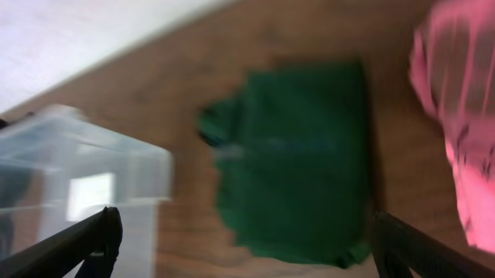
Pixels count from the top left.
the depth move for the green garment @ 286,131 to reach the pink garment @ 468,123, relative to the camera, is closer
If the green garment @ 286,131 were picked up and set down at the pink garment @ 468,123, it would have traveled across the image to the right.
